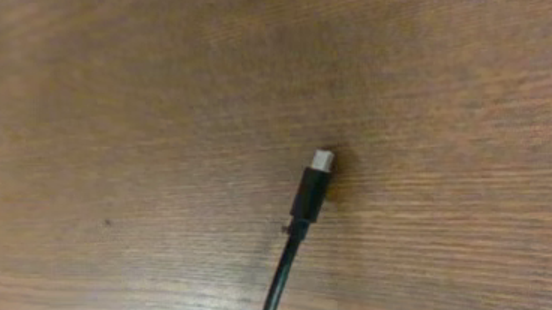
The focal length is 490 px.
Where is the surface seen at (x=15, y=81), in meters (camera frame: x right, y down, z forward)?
(-0.157, -0.044, 0.283)

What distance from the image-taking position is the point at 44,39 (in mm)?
262

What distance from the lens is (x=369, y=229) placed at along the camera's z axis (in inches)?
6.64

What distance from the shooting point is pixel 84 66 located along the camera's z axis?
24.4 centimetres

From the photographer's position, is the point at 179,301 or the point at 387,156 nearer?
the point at 387,156

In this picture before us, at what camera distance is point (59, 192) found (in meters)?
0.270

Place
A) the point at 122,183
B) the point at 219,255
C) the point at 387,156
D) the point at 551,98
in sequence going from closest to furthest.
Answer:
the point at 551,98 → the point at 387,156 → the point at 219,255 → the point at 122,183

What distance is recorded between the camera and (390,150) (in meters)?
0.162

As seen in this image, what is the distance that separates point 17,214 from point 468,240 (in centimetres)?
26.9

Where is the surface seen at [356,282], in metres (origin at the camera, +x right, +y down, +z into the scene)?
(0.028, 0.045, 0.174)

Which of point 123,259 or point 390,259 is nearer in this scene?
point 390,259

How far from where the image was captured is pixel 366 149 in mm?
167

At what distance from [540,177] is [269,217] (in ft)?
0.306

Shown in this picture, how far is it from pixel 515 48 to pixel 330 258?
0.090 meters

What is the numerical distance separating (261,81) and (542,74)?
9.2cm

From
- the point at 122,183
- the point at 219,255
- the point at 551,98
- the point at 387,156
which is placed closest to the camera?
the point at 551,98

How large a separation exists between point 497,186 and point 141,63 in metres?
0.155

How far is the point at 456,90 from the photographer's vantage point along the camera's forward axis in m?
0.150

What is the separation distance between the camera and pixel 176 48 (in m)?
0.209

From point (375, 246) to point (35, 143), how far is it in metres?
0.212

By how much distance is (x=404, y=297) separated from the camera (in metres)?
0.165

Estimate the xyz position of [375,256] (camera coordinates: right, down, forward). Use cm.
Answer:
(3.4, 3.5, 16.9)

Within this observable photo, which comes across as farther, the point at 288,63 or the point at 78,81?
the point at 78,81
